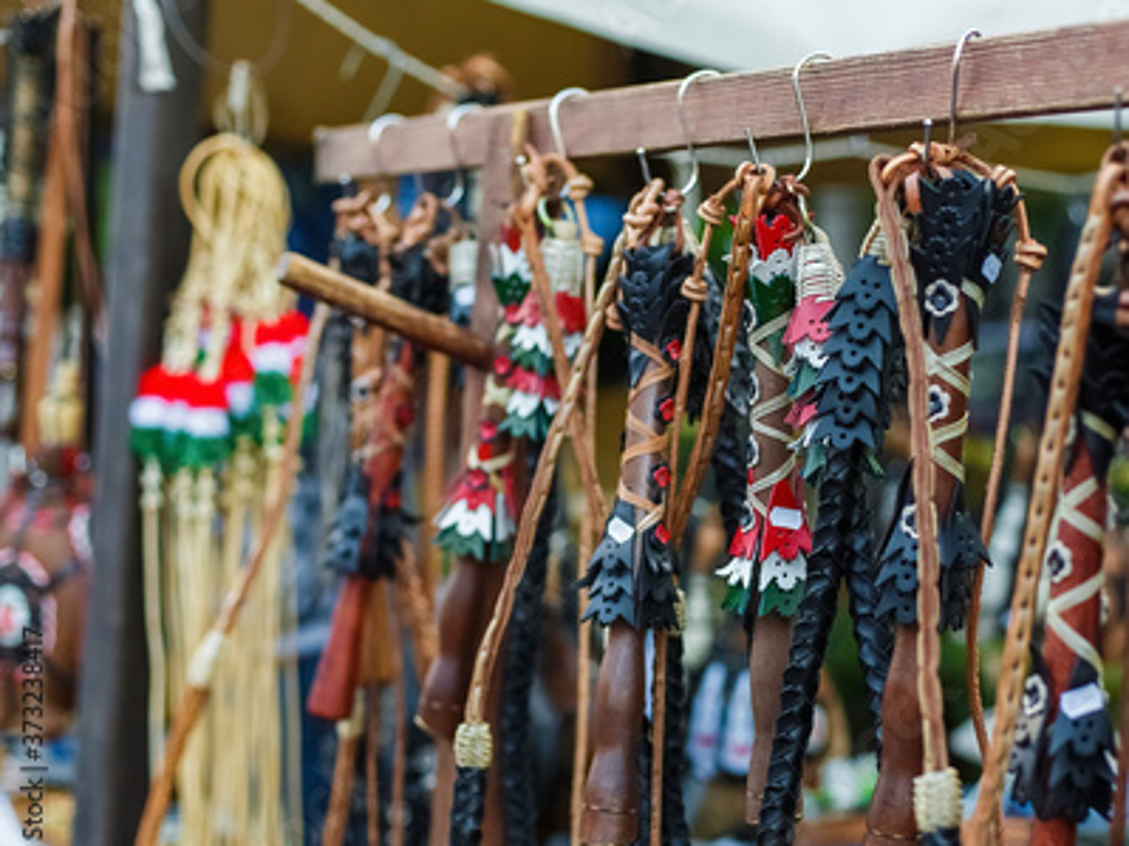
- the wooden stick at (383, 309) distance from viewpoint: 121.4 cm
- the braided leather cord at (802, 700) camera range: 107.2 cm
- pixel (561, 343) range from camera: 118.6 cm
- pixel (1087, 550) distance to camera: 100.5 cm
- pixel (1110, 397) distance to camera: 99.8 cm
